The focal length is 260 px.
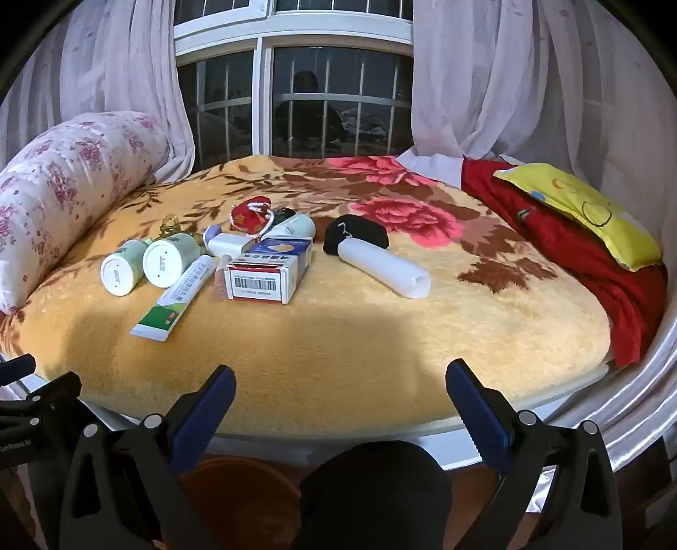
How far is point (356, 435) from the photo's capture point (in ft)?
0.520

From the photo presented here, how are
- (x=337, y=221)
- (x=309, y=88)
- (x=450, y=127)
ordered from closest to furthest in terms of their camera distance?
(x=337, y=221)
(x=450, y=127)
(x=309, y=88)

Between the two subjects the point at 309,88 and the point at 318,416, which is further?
the point at 309,88

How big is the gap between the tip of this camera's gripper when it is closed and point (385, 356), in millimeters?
53

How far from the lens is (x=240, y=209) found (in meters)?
0.338

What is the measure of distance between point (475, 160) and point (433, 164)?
12.6cm

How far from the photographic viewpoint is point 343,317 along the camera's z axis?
197 mm

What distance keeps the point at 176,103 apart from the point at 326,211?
0.591 m

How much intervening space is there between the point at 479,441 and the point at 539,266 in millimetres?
375

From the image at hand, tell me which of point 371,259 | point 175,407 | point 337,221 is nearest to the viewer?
point 175,407

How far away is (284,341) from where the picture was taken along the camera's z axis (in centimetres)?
17.4

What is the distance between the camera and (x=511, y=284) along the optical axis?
0.245m

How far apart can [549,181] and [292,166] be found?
0.637 meters

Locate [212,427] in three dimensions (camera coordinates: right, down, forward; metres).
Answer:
(-0.048, 0.050, 0.079)

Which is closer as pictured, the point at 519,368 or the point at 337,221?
the point at 519,368

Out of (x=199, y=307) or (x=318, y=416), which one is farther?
(x=199, y=307)

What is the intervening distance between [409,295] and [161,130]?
2.714 feet

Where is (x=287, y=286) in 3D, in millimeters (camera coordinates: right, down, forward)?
(-39, -5, 189)

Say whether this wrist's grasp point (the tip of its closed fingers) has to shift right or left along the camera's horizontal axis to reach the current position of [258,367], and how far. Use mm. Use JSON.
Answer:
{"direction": "left", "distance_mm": 56}

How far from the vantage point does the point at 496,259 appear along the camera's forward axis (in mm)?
349

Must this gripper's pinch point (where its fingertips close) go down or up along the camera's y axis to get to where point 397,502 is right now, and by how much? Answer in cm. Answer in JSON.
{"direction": "down", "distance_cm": 11.2}

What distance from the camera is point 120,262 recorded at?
194 mm

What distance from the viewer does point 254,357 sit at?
0.540 feet

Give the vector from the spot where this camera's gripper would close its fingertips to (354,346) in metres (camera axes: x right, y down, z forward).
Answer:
(0.008, 0.000, 0.048)

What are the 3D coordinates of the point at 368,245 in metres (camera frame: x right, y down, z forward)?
(0.028, -0.049, 0.259)

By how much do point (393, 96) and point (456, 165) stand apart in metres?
0.334

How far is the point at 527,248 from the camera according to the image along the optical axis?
15.13 inches
